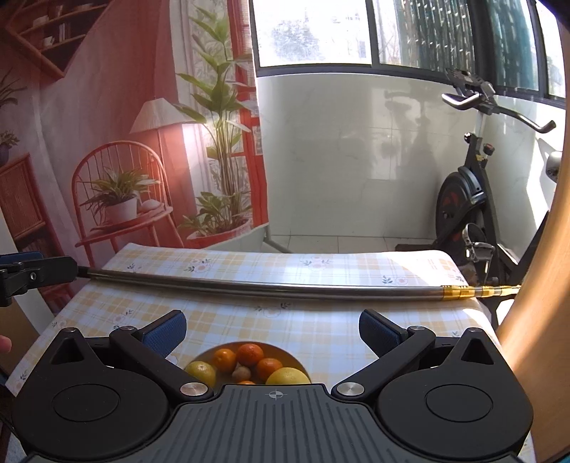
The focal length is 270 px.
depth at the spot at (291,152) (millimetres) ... 1390
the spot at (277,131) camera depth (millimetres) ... 1336
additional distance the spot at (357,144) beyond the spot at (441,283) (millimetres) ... 830
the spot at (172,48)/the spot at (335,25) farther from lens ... spot at (335,25)
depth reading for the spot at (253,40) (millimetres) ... 1152
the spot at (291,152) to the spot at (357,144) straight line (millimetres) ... 362
